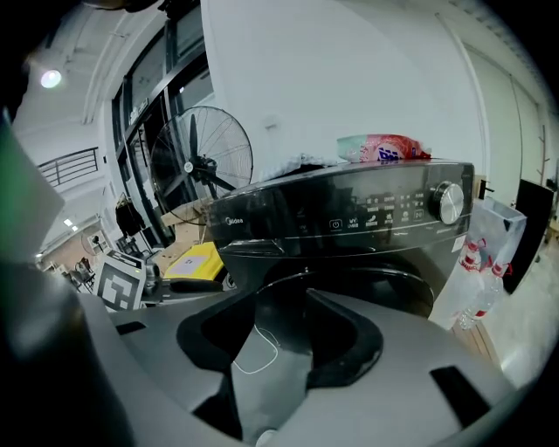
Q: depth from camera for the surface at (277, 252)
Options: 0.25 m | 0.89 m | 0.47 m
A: 0.25 m
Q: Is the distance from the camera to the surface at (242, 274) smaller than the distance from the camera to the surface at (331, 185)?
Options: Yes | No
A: No
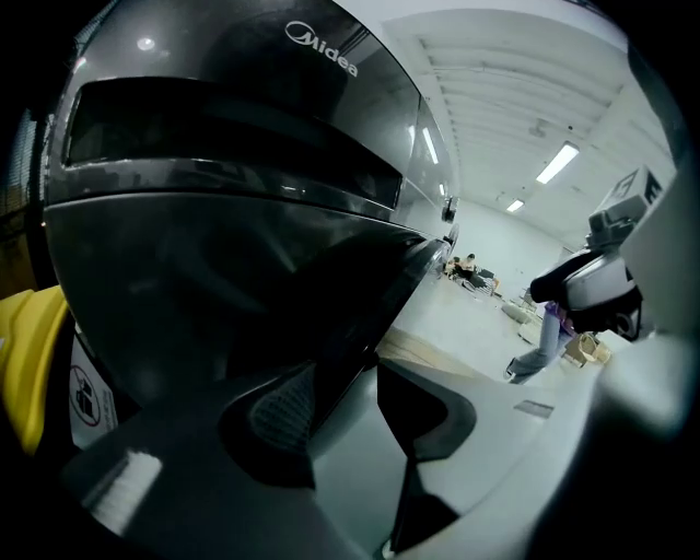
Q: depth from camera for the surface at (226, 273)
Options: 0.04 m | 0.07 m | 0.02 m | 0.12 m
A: 0.07 m
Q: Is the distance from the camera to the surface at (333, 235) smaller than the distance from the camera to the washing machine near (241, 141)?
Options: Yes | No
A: No
